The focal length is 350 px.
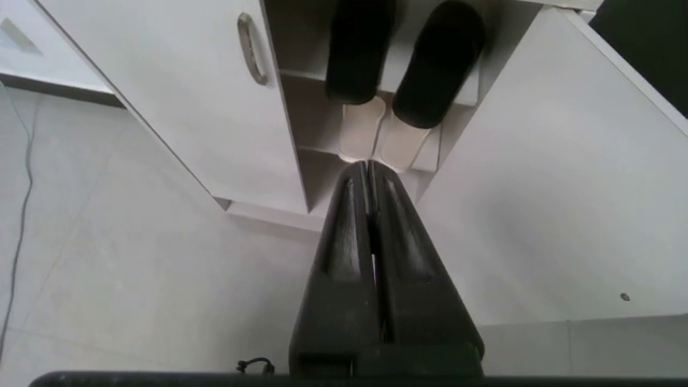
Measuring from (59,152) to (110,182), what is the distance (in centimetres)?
22.2

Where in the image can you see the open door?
[539, 183]

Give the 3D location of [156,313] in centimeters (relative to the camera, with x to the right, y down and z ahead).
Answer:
(-52.9, 35.0, 100.2)

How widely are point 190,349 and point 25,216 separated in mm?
702

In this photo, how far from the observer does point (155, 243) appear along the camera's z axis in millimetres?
1058

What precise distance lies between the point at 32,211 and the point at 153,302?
52.3 centimetres

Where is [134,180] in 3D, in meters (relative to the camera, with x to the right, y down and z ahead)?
(-0.665, -0.038, 1.131)

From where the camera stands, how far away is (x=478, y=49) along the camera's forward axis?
0.462 metres

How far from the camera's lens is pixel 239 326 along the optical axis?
0.983m

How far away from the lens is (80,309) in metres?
1.017

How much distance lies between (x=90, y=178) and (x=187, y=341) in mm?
623

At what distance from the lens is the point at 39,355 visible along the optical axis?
3.234 ft

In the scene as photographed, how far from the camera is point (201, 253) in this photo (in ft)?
3.416

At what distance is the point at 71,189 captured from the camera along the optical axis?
3.708 feet

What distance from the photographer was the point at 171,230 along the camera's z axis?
106.9 cm
